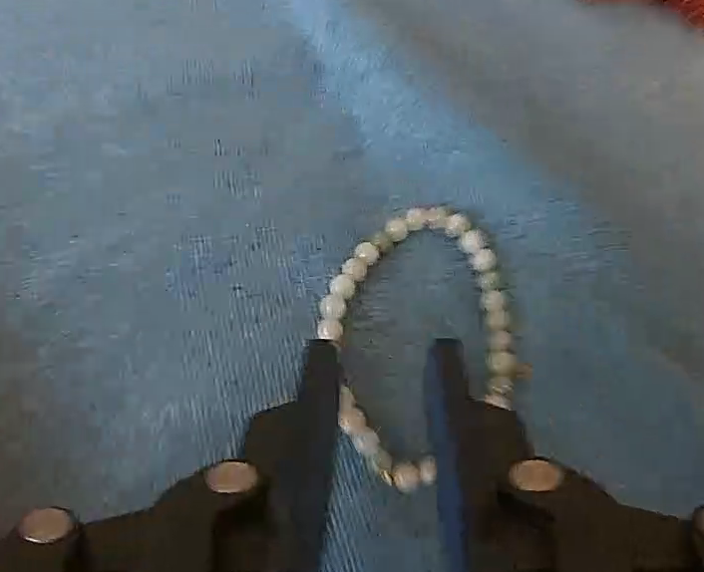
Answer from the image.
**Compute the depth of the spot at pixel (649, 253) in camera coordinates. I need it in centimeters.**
16.6 cm.

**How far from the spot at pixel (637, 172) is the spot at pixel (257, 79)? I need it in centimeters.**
12.2 cm.

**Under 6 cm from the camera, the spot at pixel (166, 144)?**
No.

